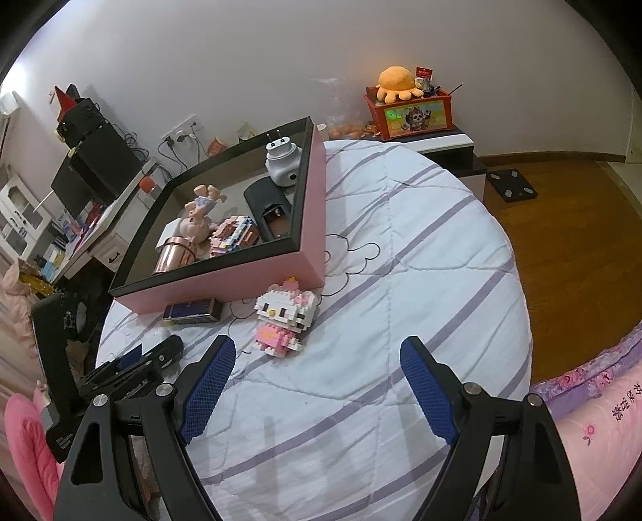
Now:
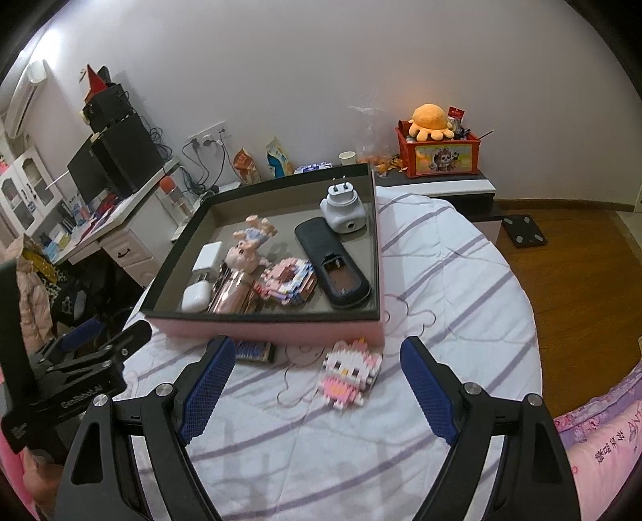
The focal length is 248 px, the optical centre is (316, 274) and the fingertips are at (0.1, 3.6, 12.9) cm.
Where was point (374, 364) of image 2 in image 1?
[304, 302]
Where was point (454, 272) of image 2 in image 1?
[401, 202]
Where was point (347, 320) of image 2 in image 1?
[269, 255]
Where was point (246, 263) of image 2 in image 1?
[196, 229]
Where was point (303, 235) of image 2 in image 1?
[248, 194]
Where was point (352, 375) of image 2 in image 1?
[280, 316]
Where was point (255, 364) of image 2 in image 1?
[204, 324]
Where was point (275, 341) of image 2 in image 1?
[219, 296]
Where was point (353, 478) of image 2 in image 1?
[292, 438]
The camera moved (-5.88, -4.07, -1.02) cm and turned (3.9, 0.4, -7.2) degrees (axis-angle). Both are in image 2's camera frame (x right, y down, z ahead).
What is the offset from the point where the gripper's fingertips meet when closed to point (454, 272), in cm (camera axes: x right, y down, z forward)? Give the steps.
Same point in image 1: (401, 202)
Lens distortion: too large to triangulate
Estimated depth: about 23.3 cm
Right of the camera: about 14.5 cm
Down from the camera: about -0.2 cm
Offset = (right, down, depth) - fingertips = (14.5, -0.2, 23.3) - (0.1, 3.6, 12.9) = (14.4, -3.8, 10.4) cm
Would closing now pinch that exact spot? no
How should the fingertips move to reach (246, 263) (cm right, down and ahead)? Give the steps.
Same point in image 1: (196, 229)
Lens distortion: too large to triangulate
Estimated depth: about 28.9 cm
Right of the camera: about -8.4 cm
Down from the camera: about -1.4 cm
Offset = (right, down, depth) - fingertips = (-8.4, -1.4, 28.9) - (0.1, 3.6, 12.9) = (-8.5, -5.0, 16.0) cm
Would closing now pinch that exact spot? no
